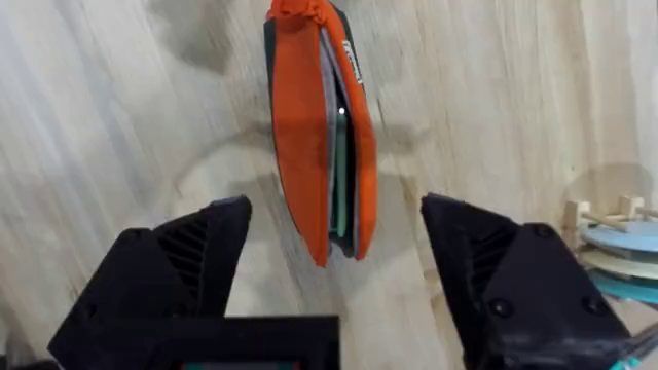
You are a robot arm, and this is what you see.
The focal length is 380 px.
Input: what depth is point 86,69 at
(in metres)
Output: approximately 0.330 meters
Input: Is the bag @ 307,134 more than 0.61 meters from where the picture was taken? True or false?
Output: false
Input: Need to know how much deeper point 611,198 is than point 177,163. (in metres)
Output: approximately 0.075 meters
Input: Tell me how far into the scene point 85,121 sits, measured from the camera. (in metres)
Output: approximately 0.337 meters
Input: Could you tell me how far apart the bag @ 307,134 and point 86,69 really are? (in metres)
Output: approximately 0.209 meters
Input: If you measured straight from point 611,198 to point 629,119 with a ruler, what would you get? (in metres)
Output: approximately 0.090 meters
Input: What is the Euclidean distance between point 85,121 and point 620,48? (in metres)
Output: approximately 0.537 meters
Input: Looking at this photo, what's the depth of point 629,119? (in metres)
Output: approximately 0.414 meters
